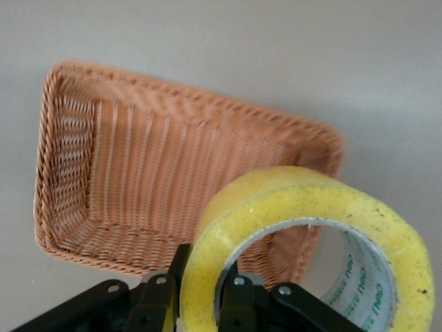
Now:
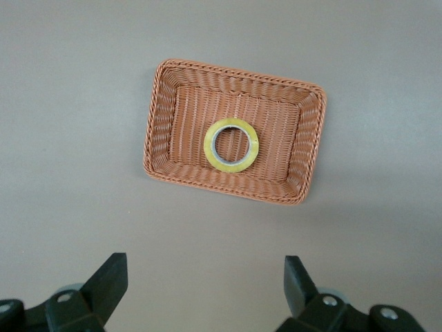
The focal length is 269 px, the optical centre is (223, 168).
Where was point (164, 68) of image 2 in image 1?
[60, 78]
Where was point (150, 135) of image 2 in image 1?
[43, 191]
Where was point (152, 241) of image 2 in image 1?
hidden
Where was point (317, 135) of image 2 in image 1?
hidden
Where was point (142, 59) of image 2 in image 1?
[35, 49]
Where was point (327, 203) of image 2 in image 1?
[321, 283]
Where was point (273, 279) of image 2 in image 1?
out of view
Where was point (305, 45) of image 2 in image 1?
[316, 49]
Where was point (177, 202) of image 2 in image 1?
[103, 274]
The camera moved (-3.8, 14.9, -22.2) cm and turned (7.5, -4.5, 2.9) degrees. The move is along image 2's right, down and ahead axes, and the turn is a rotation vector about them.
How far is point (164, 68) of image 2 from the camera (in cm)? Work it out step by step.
Match in image 1: (60, 78)
Lens distortion: small
Corrected for the turn = (60, 78) rotated by (-7.5, 4.5, -2.9) degrees = (89, 126)
Parallax in x = 89 - 164 = -75 px
Pixels from centre = 89 - 223 = -134 px
Depth = (focal length · move right - pixels from centre · move ahead) / parallax = (269 · (-3.8) - (-134) · (-22.2)) / (-75) = (-1022.2 - 2974.8) / (-75) = -3997 / (-75) = 53.3 cm
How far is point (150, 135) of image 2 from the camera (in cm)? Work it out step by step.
Match in image 1: (43, 191)
Lens distortion: small
Corrected for the turn = (43, 191) rotated by (-7.5, 4.5, -2.9) degrees = (71, 234)
Parallax in y = 234 - 135 = 99 px
Pixels from centre = 234 - 168 = 66 px
Depth = (focal length · move down - pixels from centre · move ahead) / parallax = (269 · 14.9 - 66 · (-22.2)) / 99 = (4008.1 - (-1465.2)) / 99 = 5473.3 / 99 = 55.3 cm
